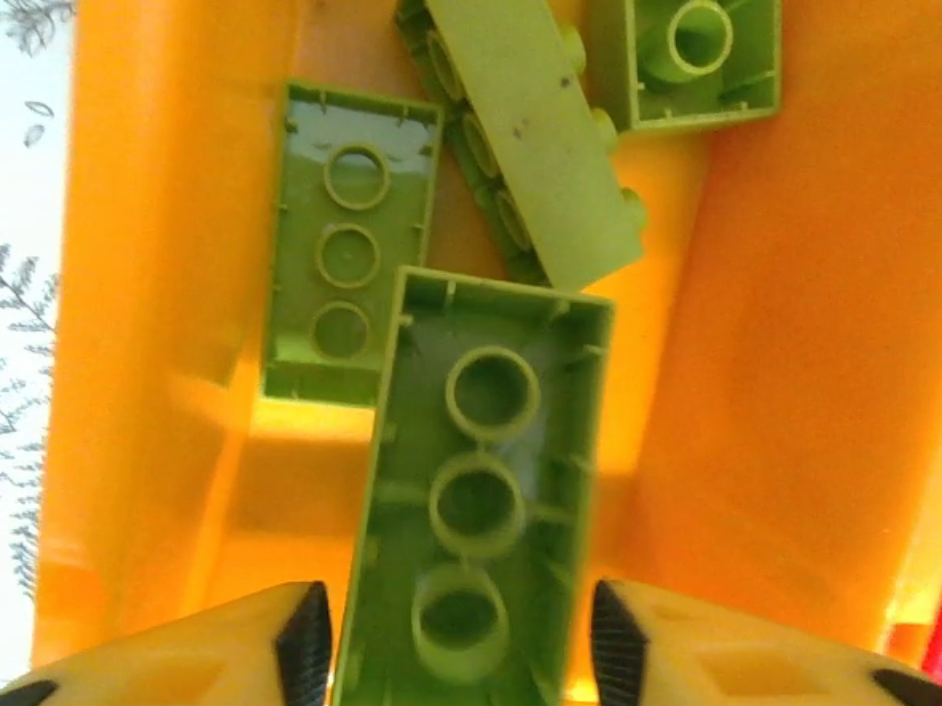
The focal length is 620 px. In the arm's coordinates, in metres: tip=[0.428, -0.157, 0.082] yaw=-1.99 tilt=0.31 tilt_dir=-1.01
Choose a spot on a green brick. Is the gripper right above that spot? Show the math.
Green brick: pixel (477, 496)
Where the gripper would land: (449, 577)
Gap right in the image ≈ 0.006 m
Gap up in the image ≈ 0.010 m
Image right, in the arm's axes = (cos(yaw), sin(yaw)) = (cos(-1.99), sin(-1.99)) = (-0.407, -0.913)
Image up, in the arm's axes = (-sin(yaw), cos(yaw)) = (0.913, -0.407)
Move = gap right × image right + gap up × image up = 0.006 × (-0.407, -0.913) + 0.010 × (0.913, -0.407) = (0.007, -0.010) m
Goal = tip + move = (0.428, -0.157) + (0.007, -0.010) = (0.435, -0.167) m
Length of the move = √(0.007² + (-0.010)²) = 0.012 m
Lined up (within 0.02 m)? 0.012 < 0.02, so yes
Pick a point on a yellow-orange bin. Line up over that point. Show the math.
Yellow-orange bin: pixel (794, 399)
Where the gripper would land: (449, 577)
Gap right in the image ≈ 0.064 m
Gap up in the image ≈ 0.025 m
Image right, in the arm's axes = (cos(yaw), sin(yaw)) = (cos(-1.99), sin(-1.99)) = (-0.407, -0.913)
Image up, in the arm's axes = (-sin(yaw), cos(yaw)) = (0.913, -0.407)
Move = gap right × image right + gap up × image up = 0.064 × (-0.407, -0.913) + 0.025 × (0.913, -0.407) = (-0.003, -0.069) m
Goal = tip + move = (0.428, -0.157) + (-0.003, -0.069) = (0.425, -0.226) m
Length of the move = √((-0.003)² + (-0.069)²) = 0.069 m
Lined up already (within 0.02 m)? 0.069 ≥ 0.02, so no
